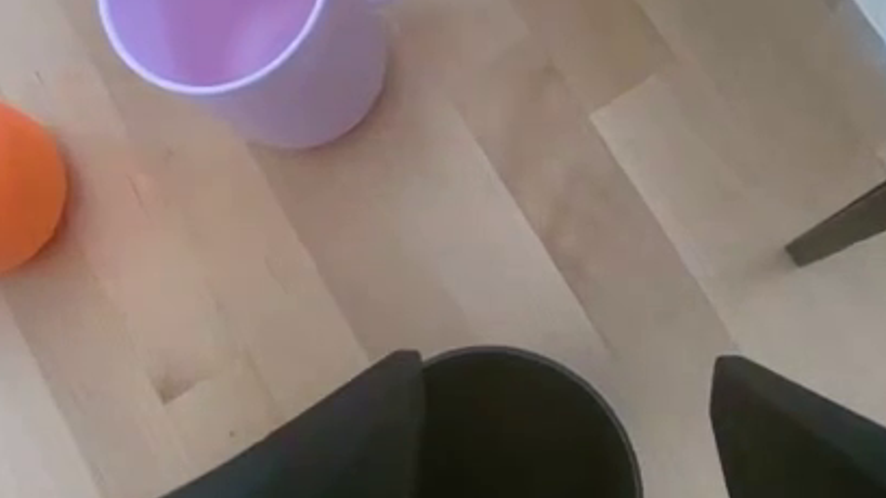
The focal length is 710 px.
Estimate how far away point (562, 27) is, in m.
0.316
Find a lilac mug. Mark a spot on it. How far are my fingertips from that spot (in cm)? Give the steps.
Where the fingertips would meet: at (574, 407), depth ≈ 10.9 cm
Lilac mug: at (235, 1), depth ≈ 30.5 cm
Ahead = object depth - fingertip depth = 30.5 - 10.9 = 19.6 cm
Right of the fingertips ≈ -12.9 cm
Down from the fingertips ≈ -14.4 cm
Distance = √(ahead² + right² + down²) = √(19.6² + (-12.9)² + (-14.4)²) = 27.5 cm
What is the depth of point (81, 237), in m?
0.334
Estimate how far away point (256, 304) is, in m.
0.320
